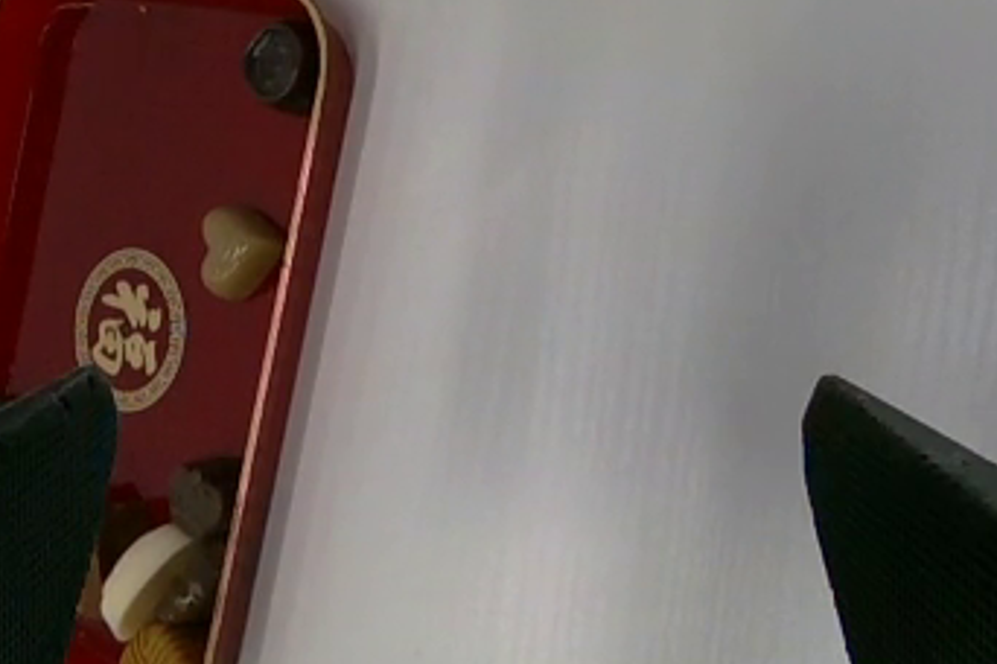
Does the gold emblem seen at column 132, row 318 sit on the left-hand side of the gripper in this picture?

Yes.

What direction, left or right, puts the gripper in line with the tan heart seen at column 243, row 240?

Left.

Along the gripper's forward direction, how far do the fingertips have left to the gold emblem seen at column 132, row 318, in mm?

Approximately 150 millimetres.

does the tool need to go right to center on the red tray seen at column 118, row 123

No.

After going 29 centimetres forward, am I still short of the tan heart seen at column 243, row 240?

No.

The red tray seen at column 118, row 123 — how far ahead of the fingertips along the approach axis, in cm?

Approximately 20.9 centimetres.

